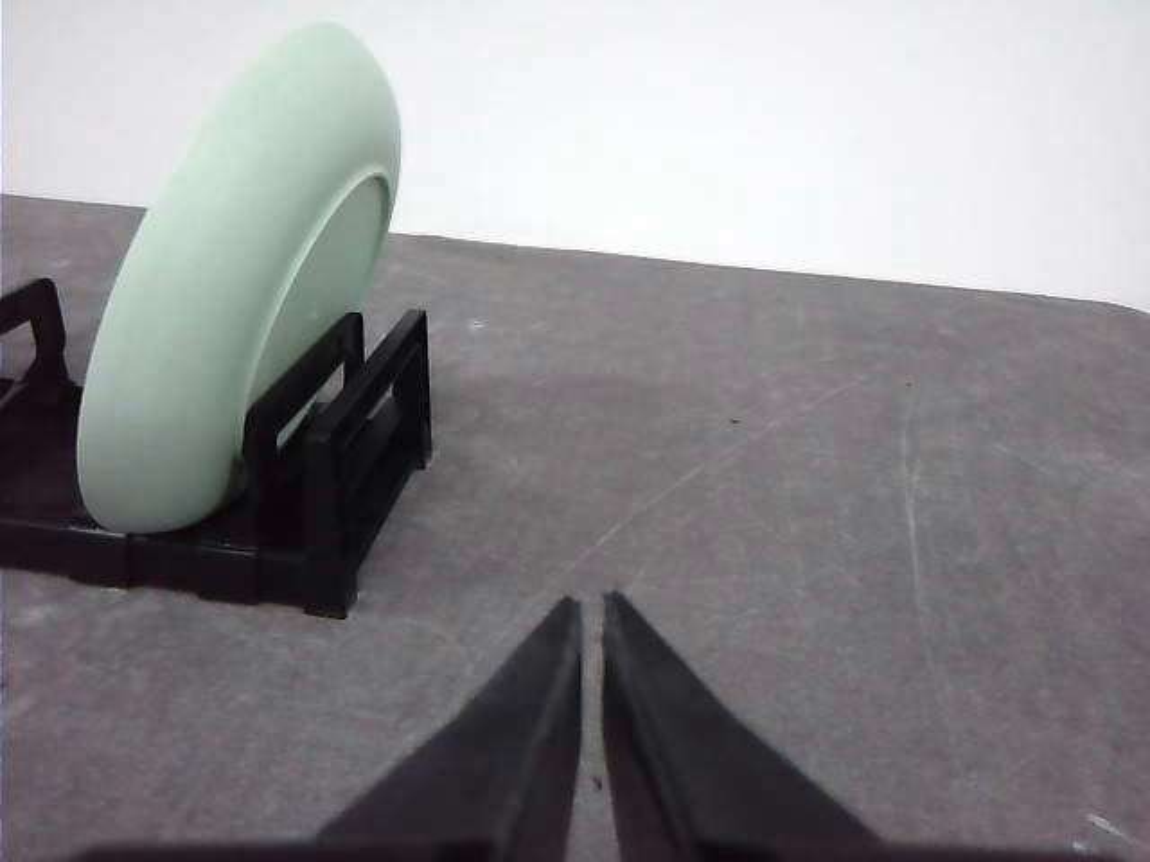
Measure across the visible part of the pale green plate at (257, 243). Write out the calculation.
Real size ≈ 16.8 cm
Opposite edges: (93, 515), (374, 65)
Size in pixels = √((374 - 93)² + (515 - 65)²) = 531 px
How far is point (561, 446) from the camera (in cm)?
42.1
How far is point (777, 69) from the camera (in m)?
0.63
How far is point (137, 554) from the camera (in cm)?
30.1
